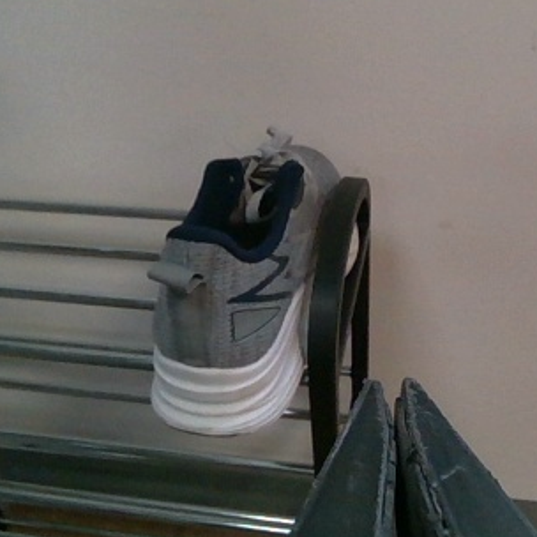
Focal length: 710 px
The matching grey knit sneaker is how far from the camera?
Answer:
around 35.2 cm
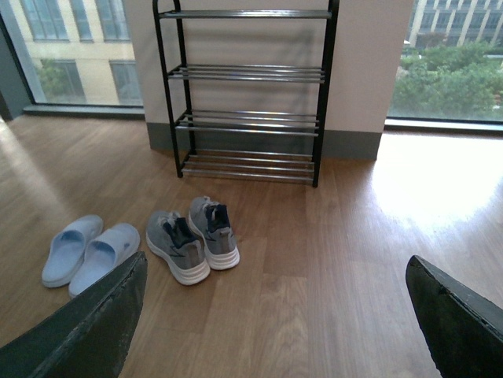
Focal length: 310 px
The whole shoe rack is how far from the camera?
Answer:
around 116.2 cm
